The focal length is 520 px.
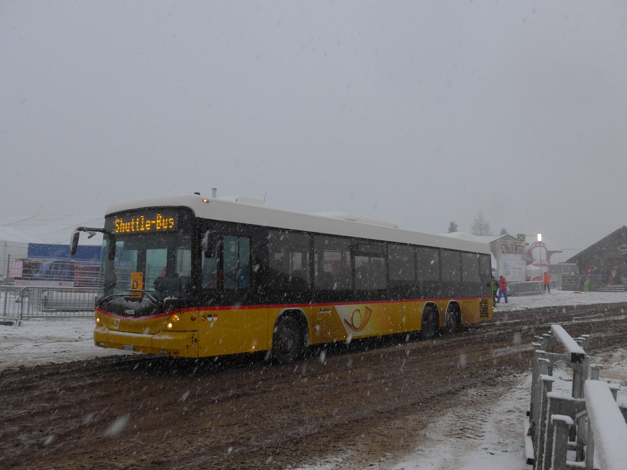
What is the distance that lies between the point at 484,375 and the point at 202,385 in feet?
15.7

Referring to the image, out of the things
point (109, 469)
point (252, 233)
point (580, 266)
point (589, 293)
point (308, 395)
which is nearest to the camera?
point (109, 469)

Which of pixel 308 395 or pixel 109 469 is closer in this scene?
pixel 109 469

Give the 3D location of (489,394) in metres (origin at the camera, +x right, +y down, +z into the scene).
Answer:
(2.56, 2.32, 7.54)

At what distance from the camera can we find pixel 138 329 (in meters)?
8.59

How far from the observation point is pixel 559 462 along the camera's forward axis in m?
2.84

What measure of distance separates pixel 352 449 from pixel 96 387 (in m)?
4.43

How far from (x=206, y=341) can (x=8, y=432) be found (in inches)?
134

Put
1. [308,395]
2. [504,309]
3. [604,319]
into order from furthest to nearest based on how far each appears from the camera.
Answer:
[504,309], [604,319], [308,395]

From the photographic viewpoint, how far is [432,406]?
6.85 metres

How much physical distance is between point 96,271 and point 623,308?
25.9 m

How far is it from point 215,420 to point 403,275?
854 cm

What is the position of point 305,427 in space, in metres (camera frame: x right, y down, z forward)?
(-0.09, 2.15, 5.78)

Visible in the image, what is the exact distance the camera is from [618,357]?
10898 millimetres

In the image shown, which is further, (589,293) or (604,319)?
(589,293)

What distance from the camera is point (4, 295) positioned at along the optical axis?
53.2ft

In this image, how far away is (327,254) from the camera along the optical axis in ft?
37.2

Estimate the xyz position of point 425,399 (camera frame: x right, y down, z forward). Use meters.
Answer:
(1.55, 2.28, 7.18)

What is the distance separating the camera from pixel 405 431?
5.72 m

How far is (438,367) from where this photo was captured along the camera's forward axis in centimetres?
975

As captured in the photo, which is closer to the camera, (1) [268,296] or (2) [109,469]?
(2) [109,469]

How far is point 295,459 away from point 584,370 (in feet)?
8.56

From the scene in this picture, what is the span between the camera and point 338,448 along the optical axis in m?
5.09
